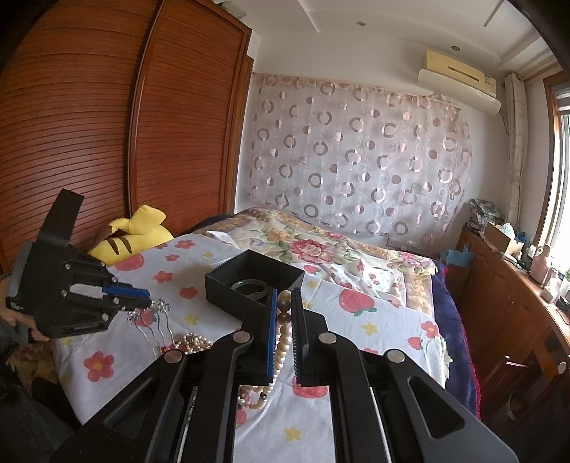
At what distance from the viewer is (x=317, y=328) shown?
3.32 inches

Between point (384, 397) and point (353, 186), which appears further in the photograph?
point (353, 186)

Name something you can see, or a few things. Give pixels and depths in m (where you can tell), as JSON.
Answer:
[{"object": "comb", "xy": [159, 307], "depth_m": 0.322}, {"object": "long pearl necklace", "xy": [283, 332]}, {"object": "wooden wardrobe", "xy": [89, 124]}]

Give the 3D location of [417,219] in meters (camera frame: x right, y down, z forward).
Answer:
(1.273, -0.198, 1.810)

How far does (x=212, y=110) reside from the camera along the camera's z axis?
3.521 ft

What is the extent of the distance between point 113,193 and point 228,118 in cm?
85.4

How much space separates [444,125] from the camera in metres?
1.42

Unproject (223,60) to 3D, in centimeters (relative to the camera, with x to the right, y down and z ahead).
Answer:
(-36.4, -108.1, 95.3)

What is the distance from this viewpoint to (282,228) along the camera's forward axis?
1.42m

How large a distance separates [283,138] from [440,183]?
63.78 inches

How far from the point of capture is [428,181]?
1.66 m

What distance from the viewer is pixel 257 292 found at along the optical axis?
385 mm

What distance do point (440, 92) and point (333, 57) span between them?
3.651ft

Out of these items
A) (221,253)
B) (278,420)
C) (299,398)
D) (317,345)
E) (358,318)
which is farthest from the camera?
(221,253)

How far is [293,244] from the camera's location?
124.9cm

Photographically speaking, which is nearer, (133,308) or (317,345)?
(317,345)

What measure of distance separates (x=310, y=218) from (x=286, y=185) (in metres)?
0.43

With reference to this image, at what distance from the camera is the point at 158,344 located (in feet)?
0.83
